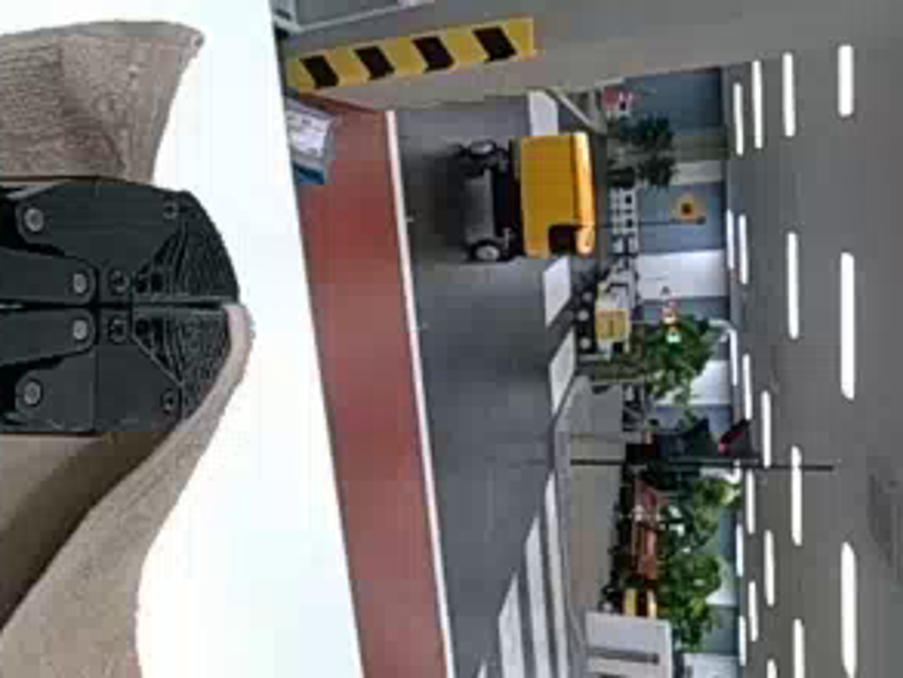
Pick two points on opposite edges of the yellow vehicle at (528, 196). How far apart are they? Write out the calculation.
Actual span: about 69.8 cm
Opposite edges: (524, 139), (533, 256)
Apparent span = sqrt((533 - 524)^2 + (256 - 139)^2) = 117 px
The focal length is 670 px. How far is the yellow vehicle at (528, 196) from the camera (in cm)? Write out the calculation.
Distance = focal length * actual span / apparent span = 670 * 69.8 / 117 = 399.7 cm
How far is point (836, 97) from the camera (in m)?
5.872
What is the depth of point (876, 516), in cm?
514.7
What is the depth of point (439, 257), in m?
3.618
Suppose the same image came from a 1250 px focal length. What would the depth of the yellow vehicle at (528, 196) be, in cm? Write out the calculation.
Distance = focal length * actual span / apparent span = 1250 * 69.8 / 117 = 745.7 cm
